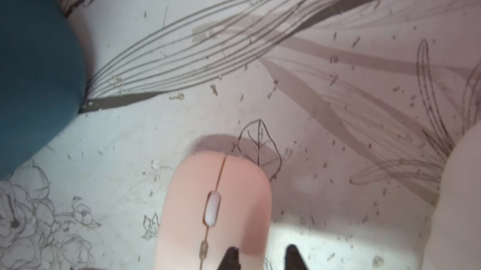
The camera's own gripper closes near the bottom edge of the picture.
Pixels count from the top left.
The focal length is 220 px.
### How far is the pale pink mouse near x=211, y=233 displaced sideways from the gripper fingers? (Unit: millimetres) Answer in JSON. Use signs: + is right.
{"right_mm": -25}

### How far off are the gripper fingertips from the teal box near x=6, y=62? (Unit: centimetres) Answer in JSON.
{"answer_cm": 13.9}

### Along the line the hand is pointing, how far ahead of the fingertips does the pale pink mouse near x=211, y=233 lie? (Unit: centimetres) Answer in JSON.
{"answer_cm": 1.1}

